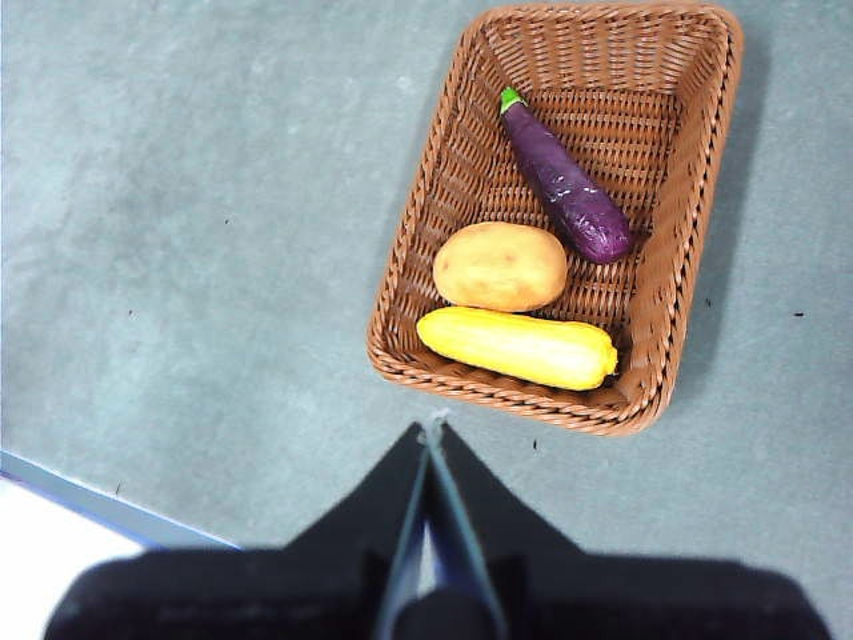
Q: Which measures more along its longest side: the orange-brown potato or the yellow corn cob?
A: yellow corn cob
Q: Set the gripper width for the purple eggplant: how wide is it? (in inches) Number only.
A: 1.3
Q: Does a 1in opening suffice to grasp the yellow corn cob across its width? Answer yes or no.
A: No
